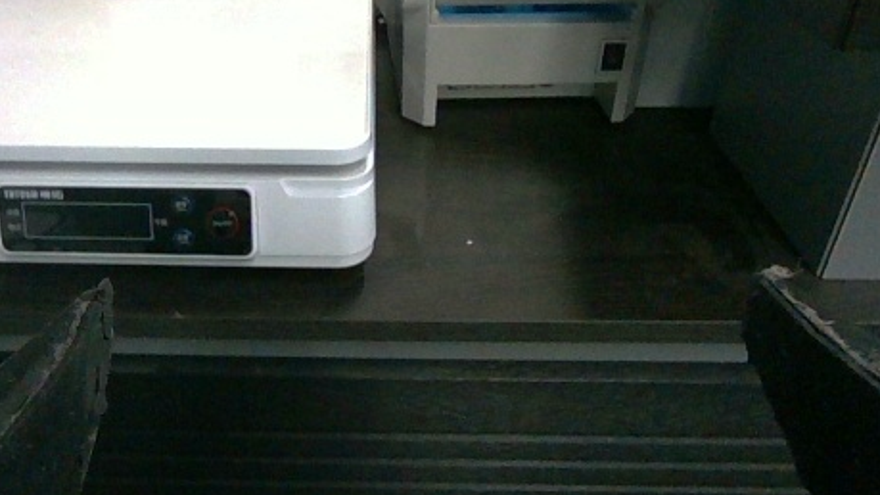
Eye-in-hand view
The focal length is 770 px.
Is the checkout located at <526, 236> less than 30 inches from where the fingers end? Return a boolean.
True
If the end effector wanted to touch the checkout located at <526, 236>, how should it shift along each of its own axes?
Right: 3.9 inches; down: 8.5 inches; forward: 11.8 inches
